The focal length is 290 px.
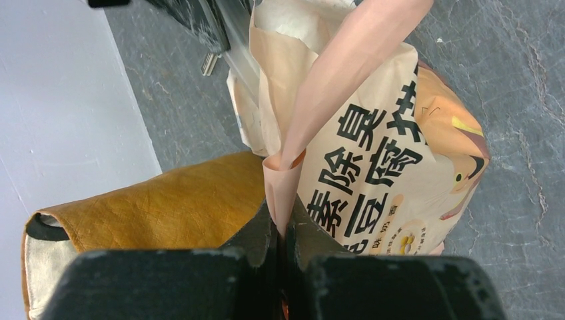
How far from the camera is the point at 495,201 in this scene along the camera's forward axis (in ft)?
0.879

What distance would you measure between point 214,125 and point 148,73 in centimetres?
19.7

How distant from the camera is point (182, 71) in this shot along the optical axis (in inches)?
19.07

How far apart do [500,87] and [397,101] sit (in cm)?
16.5

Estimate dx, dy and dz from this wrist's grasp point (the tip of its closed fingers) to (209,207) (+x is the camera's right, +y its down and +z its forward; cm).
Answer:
(-5.6, 1.6, 6.4)

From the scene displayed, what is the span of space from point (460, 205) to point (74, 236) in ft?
0.748

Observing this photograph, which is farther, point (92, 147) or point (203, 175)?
point (92, 147)

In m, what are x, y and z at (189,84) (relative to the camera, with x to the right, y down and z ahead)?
(-0.164, -0.129, 0.484)

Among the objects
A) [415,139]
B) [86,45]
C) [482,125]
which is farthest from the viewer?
[86,45]

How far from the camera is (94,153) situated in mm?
567

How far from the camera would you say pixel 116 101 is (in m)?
0.600

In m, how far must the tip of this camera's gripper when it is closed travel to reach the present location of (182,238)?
0.082

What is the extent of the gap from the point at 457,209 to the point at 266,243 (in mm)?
158

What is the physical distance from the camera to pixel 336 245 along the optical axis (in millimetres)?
79

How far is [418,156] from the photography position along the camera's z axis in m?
0.146

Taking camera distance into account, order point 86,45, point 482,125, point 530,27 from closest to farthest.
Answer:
point 530,27, point 482,125, point 86,45

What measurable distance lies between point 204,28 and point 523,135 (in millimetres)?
264

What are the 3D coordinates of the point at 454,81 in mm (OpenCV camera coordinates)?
(150, -71, 256)

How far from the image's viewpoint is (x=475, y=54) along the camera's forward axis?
0.240m

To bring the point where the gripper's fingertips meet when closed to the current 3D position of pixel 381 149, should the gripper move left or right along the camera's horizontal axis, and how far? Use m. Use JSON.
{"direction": "right", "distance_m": 0.047}

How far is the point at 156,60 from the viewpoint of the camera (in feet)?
1.709

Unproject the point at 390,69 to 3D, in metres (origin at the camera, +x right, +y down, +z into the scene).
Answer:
(0.048, -0.043, 0.133)

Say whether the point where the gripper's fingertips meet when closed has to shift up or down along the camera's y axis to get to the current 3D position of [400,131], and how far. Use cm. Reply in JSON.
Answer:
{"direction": "up", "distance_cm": 3.3}

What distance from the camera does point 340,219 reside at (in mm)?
139

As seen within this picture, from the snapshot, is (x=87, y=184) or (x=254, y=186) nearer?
(x=254, y=186)

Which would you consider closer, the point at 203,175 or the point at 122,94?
the point at 203,175

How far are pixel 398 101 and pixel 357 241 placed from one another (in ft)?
0.239
